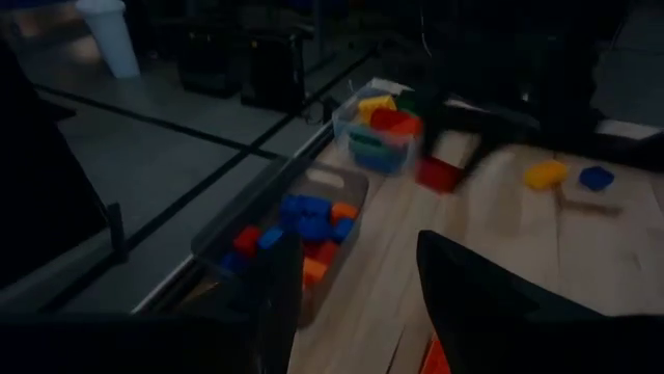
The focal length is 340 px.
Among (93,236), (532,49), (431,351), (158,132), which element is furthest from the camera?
(158,132)

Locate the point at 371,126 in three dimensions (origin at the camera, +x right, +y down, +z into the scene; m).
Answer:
(0.065, -0.111, 0.582)

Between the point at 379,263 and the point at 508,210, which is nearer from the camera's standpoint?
the point at 379,263

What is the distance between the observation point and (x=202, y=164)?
200.2 centimetres

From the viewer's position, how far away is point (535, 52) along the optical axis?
0.819ft

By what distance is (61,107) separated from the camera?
2.52 metres

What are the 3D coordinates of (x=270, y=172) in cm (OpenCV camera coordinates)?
(-8.9, -2.4, 46.5)

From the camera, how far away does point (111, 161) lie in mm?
2027

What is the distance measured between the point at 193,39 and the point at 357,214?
9.641 ft

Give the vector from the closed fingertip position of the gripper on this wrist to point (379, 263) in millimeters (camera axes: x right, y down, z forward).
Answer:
(46, 72, 312)

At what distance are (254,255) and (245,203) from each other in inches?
2.79

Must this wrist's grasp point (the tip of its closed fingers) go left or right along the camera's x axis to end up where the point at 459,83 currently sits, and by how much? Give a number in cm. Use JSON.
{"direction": "right", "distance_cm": 9.6}

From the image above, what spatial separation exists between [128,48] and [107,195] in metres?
1.80

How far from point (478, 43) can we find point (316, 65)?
3206mm

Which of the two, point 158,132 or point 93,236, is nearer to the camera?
point 93,236

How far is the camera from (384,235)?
1.503ft

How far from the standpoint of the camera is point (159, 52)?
348.7 cm

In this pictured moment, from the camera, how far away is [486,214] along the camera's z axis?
1.603 feet

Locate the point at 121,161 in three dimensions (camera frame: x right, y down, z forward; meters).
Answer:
(-1.293, -0.175, 2.029)

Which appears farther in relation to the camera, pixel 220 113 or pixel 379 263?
pixel 220 113

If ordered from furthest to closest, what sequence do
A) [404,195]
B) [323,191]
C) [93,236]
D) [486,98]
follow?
[93,236]
[404,195]
[323,191]
[486,98]

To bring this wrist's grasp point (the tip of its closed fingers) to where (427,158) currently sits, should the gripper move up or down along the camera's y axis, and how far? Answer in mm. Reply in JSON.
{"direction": "up", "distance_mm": 48}

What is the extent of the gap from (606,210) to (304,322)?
1.553 ft

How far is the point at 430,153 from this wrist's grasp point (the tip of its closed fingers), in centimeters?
21.6

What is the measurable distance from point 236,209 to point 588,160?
609mm

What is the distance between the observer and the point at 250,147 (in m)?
2.15

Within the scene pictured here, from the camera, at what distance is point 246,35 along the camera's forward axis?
2.46 meters
